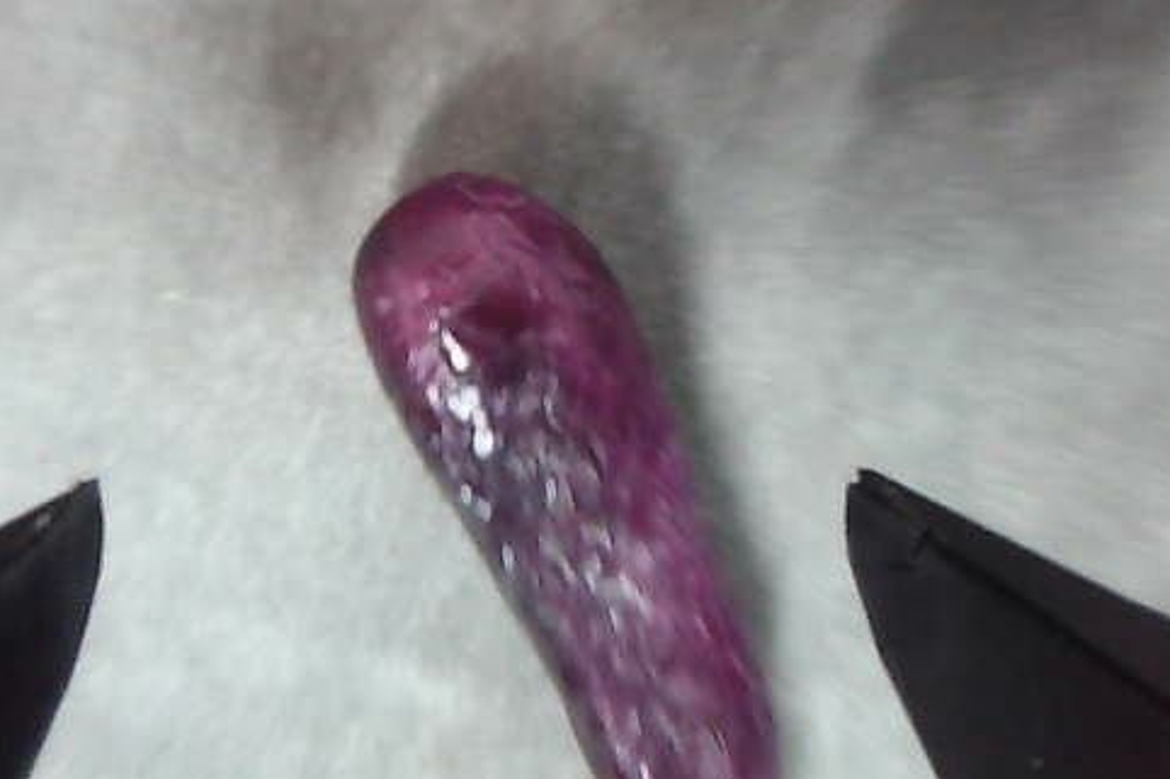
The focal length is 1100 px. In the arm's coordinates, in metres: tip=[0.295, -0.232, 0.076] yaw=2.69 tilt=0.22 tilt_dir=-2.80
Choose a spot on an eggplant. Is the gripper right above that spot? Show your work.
Eggplant: at (547, 484)
Spot straight below the gripper: (449, 438)
Offset right in the picture ≈ 0.015 m
Offset up in the picture ≈ -0.007 m
Picture right, in the arm's axes = (cos(yaw), sin(yaw)) = (cos(2.69), sin(2.69)) = (-0.900, 0.436)
Picture up, in the arm's axes = (-sin(yaw), cos(yaw)) = (-0.436, -0.900)
Move = offset right · picture right + offset up · picture up = 0.015 · (-0.900, 0.436) + (-0.007) · (-0.436, -0.900) = (-0.010, 0.013) m
New position = tip + move = (0.295, -0.232) + (-0.010, 0.013) = (0.285, -0.219) m
Distance to move = √((-0.010)² + 0.013²) = 0.016 m
Lined up (within 0.02 m)? 0.016 < 0.02, so yes
